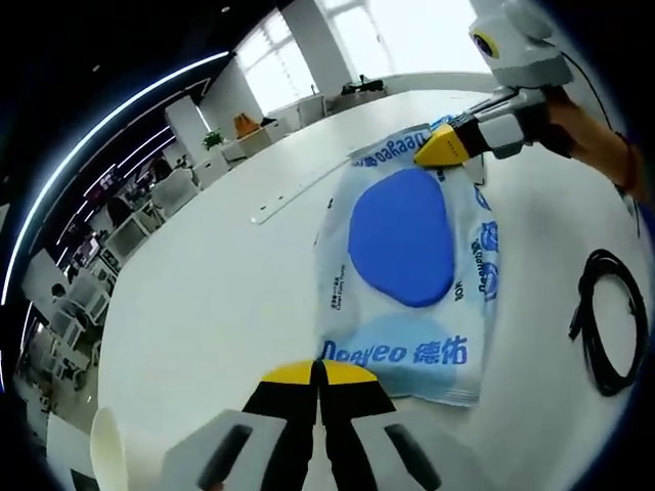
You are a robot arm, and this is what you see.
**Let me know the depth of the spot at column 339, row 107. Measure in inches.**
79.3 inches

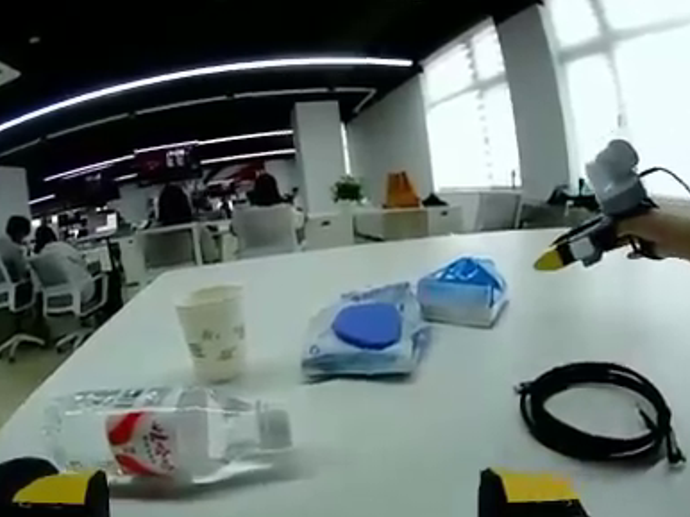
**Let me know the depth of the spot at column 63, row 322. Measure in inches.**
103.5 inches

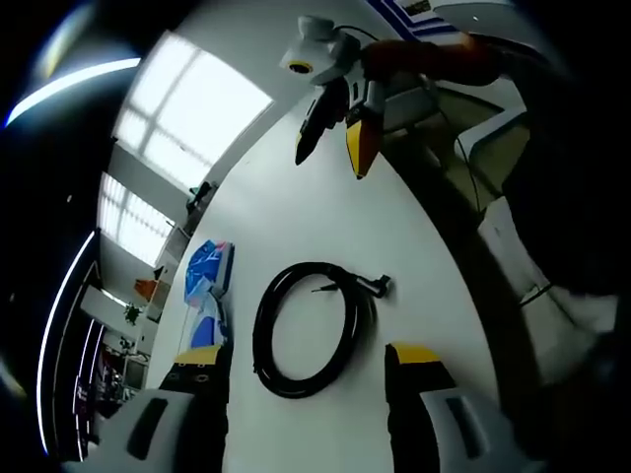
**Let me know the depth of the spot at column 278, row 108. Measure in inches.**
73.2 inches

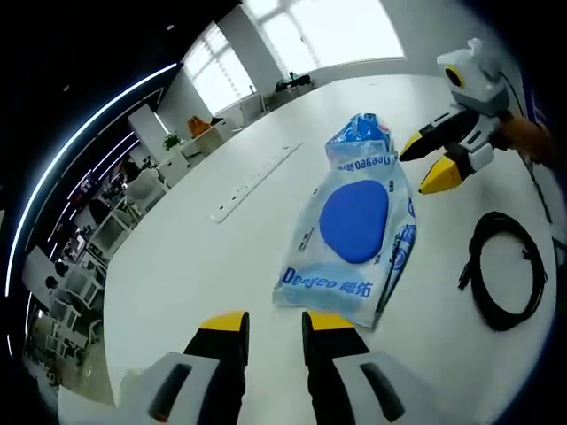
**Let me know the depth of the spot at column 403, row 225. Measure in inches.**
6.5 inches

